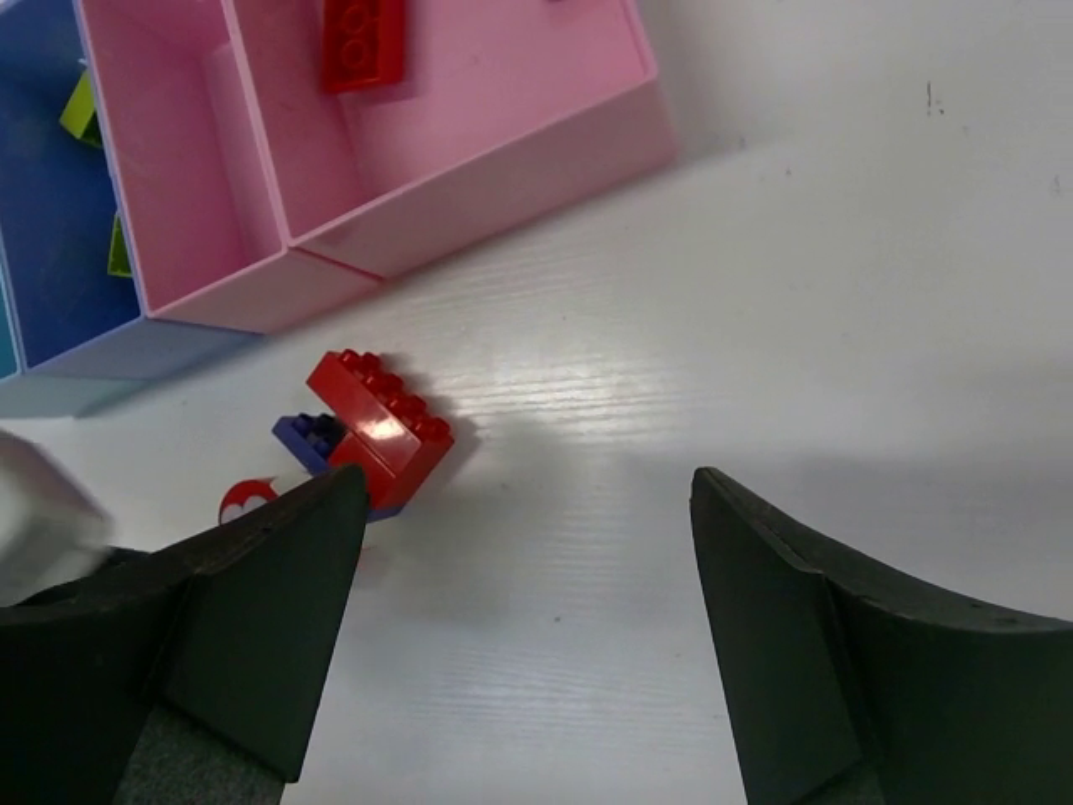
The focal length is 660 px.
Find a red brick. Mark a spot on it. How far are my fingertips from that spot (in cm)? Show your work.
Where the fingertips would meet: at (525, 482), depth ≈ 14.9 cm
Red brick: at (364, 41), depth ≈ 29.8 cm
Forward = object depth - fingertip depth = 29.8 - 14.9 = 14.9 cm
Right of the fingertips ≈ -8.0 cm
Down from the fingertips ≈ -18.2 cm
Straight-line distance = √(forward² + right² + down²) = √(14.9² + (-8.0)² + (-18.2)²) = 24.8 cm
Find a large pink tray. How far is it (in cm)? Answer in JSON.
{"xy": [554, 126], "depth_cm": 22.2}
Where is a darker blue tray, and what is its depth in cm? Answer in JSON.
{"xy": [42, 285], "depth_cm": 30.9}
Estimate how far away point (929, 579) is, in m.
0.246
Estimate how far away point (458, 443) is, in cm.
30.5
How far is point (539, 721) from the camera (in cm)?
29.0
